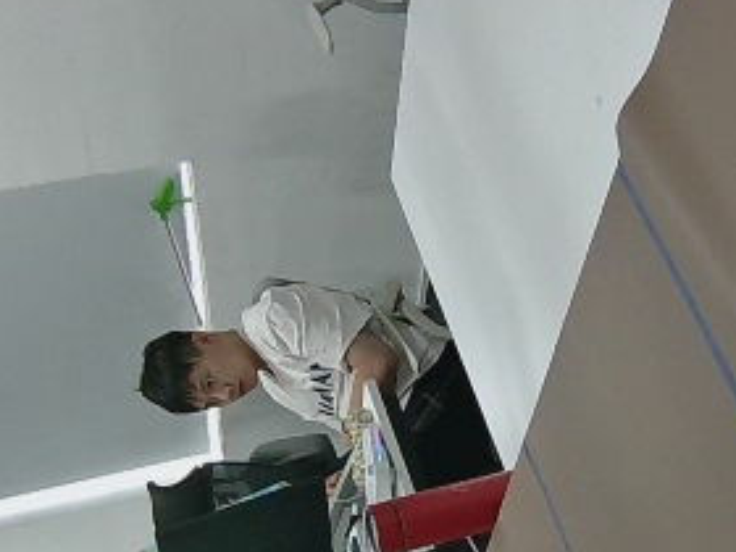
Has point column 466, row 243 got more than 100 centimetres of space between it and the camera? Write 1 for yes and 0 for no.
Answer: 1
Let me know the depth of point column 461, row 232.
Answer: 159.3 centimetres.
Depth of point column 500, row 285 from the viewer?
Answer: 147.6 centimetres.
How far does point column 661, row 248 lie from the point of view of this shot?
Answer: 82.1 centimetres.
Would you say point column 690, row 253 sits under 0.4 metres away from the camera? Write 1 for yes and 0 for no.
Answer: 0
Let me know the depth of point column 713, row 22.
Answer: 70.8 centimetres.
